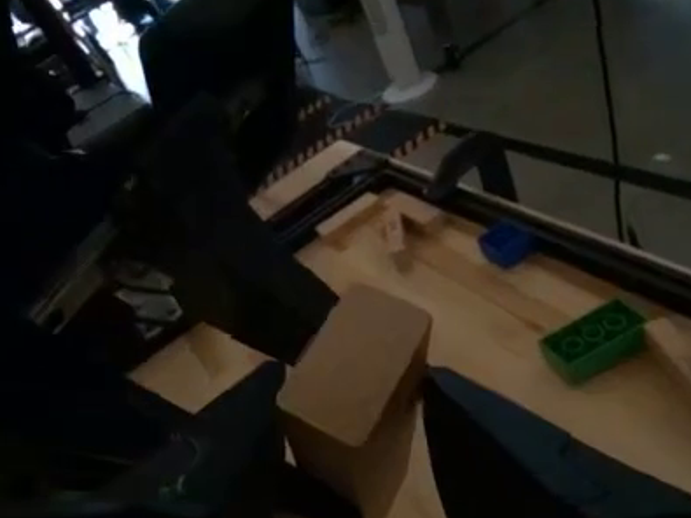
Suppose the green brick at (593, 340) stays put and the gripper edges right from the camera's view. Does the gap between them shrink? Yes.
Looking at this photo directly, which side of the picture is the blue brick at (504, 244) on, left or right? Right.
